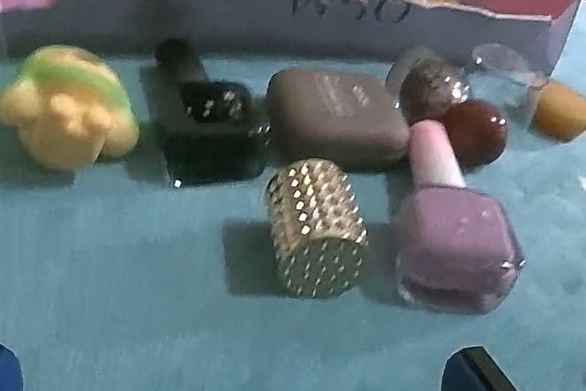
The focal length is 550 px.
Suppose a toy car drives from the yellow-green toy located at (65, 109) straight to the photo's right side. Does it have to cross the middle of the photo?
yes
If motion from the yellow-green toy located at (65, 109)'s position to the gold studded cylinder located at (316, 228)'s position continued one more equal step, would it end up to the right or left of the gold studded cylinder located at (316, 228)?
right
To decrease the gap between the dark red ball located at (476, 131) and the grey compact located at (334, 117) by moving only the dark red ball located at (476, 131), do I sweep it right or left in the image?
left
